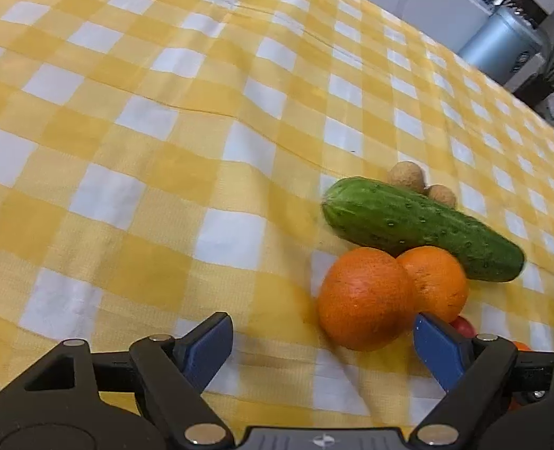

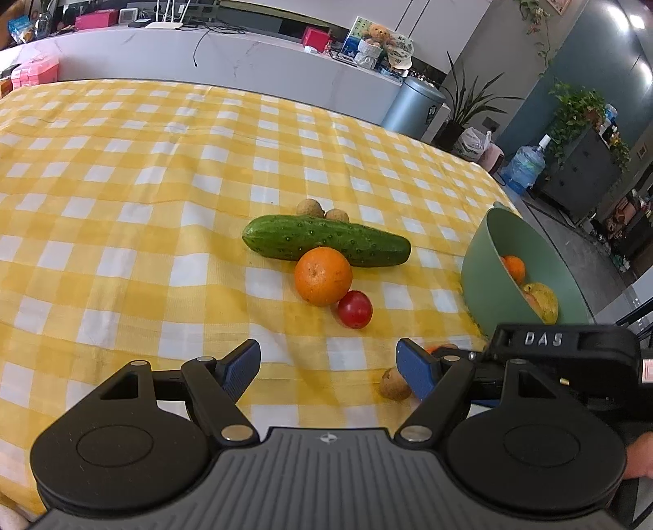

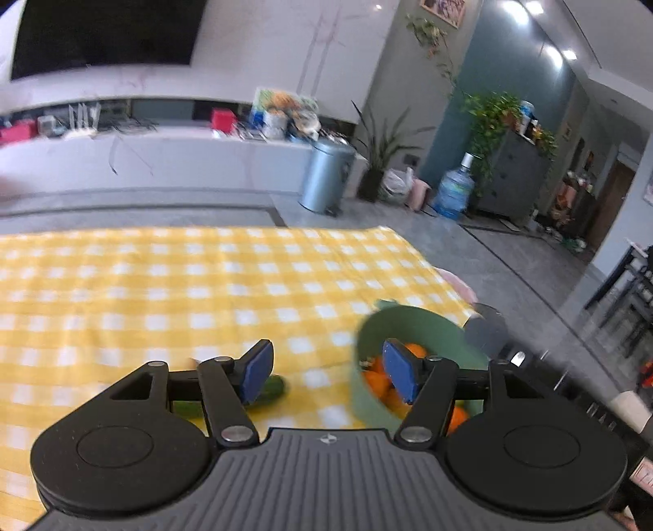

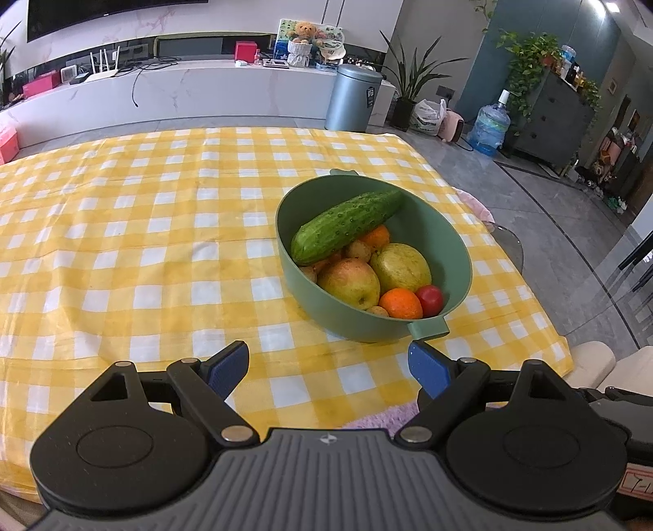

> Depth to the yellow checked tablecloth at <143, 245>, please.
30.2 cm
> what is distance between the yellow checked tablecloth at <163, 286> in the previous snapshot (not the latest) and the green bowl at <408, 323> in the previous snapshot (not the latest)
34.1 cm
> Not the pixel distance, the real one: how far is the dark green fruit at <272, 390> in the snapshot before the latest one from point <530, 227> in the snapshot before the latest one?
397.5 cm
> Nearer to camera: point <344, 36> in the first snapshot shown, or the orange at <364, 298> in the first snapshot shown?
the orange at <364, 298> in the first snapshot shown
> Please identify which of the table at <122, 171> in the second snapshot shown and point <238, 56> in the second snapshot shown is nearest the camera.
the table at <122, 171> in the second snapshot shown
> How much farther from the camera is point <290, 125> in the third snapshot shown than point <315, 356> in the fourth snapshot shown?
143.8 cm
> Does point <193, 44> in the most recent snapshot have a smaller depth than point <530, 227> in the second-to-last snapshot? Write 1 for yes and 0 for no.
1
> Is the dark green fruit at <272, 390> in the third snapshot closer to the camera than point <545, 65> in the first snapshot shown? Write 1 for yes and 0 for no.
1
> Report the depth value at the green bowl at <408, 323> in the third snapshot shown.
38.9 cm
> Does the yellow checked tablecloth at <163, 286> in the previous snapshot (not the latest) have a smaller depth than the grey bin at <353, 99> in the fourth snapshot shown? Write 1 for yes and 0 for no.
1
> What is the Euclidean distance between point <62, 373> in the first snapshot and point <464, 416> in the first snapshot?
9.1 cm
